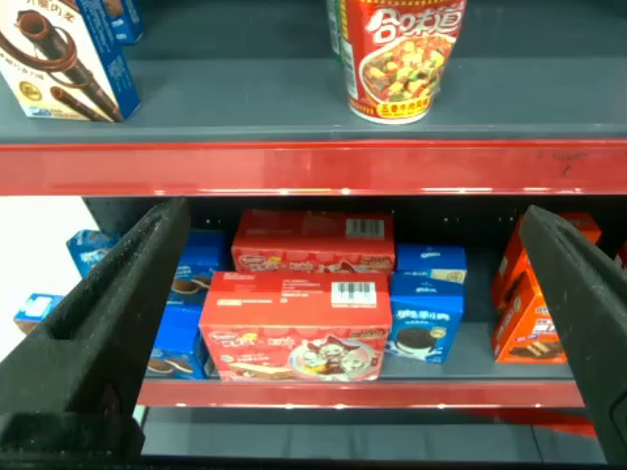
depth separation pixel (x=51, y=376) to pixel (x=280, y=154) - 10.3 inches
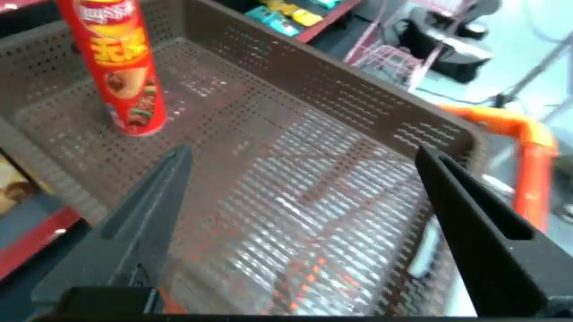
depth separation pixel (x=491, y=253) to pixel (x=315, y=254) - 9.3 inches
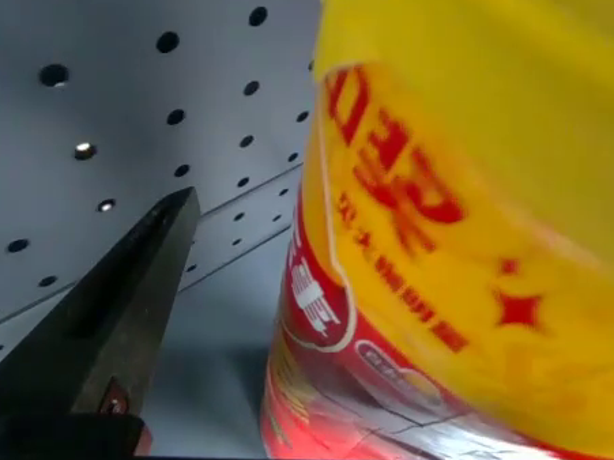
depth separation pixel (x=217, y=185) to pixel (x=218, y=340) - 1.9 inches
